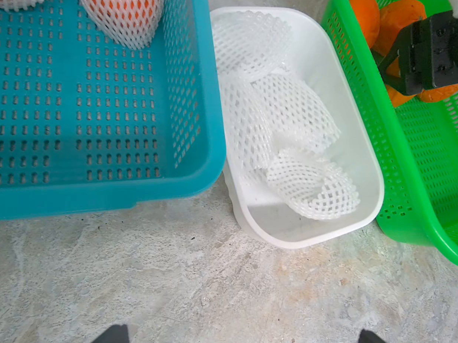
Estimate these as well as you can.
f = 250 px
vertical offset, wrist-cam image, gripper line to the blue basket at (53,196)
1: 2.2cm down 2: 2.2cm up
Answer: 2
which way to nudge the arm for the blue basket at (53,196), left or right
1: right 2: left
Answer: 2
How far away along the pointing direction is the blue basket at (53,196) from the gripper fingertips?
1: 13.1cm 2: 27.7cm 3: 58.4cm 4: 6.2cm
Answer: 4
